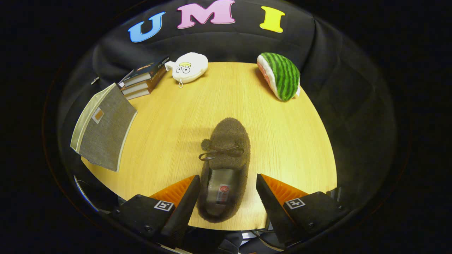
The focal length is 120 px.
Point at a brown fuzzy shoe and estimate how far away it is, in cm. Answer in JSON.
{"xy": [225, 165], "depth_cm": 16.5}
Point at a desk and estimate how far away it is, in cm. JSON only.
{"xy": [289, 141], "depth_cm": 27.5}
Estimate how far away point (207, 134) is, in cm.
29.0
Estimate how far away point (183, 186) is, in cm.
11.0
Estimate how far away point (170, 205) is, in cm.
6.3
